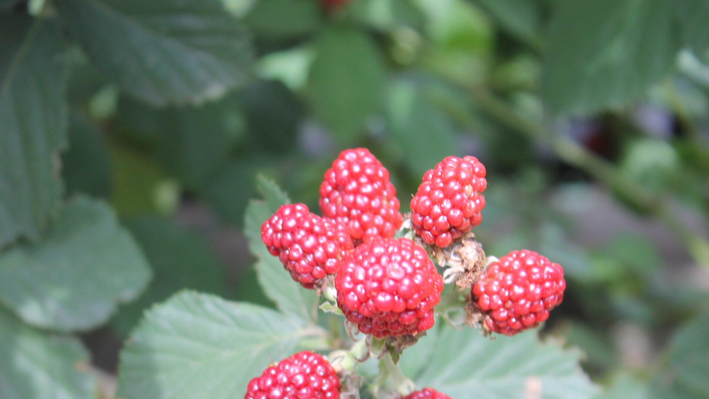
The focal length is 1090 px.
- the berry cluster range from camera: 17 cm
- depth separation the surface at (231, 327) to the surface at (15, 134): 4 cm
- the red unripe blackberry at (388, 288) depth estimate: 17 cm
- more remote of the surface at (255, 335) and the surface at (76, 312): the surface at (76, 312)
